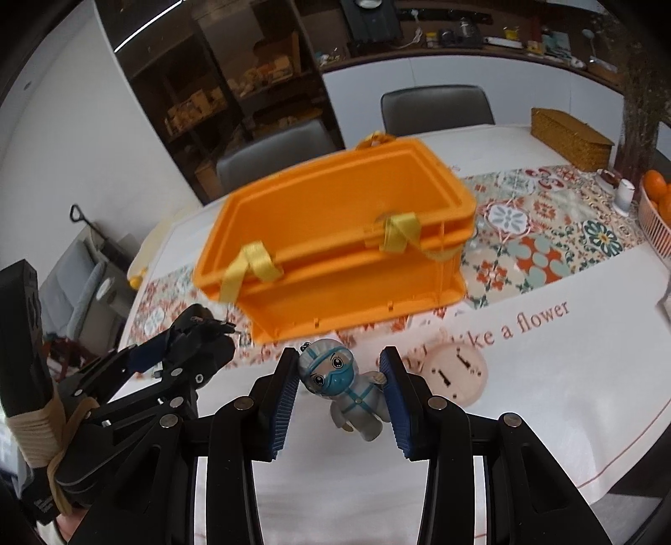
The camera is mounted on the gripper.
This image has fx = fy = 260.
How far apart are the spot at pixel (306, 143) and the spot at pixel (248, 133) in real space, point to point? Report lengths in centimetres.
60.9 centimetres
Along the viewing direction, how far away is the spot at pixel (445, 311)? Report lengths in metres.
0.306 metres
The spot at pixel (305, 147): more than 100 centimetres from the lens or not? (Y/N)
N
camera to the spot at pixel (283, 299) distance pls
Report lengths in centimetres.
28.9 centimetres
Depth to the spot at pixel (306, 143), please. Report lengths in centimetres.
68.0 centimetres
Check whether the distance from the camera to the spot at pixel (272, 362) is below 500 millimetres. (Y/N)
Y
